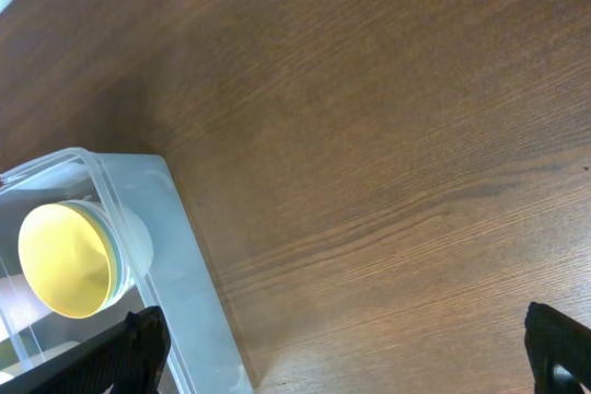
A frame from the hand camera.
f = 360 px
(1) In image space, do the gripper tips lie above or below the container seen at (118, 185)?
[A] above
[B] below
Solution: B
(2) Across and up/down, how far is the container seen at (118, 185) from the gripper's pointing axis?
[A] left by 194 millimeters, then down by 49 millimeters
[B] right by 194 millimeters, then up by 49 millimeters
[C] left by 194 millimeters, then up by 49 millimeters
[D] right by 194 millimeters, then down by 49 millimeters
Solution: A
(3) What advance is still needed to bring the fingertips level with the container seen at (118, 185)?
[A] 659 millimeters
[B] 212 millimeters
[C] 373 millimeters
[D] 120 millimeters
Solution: B
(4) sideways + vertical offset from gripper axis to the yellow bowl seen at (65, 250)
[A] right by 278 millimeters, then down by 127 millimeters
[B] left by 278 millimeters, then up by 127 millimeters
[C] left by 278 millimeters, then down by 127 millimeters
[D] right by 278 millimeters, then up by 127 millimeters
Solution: C
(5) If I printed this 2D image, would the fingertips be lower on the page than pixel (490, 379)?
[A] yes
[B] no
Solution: B
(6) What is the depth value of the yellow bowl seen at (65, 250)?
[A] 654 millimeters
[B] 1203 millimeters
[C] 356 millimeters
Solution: C
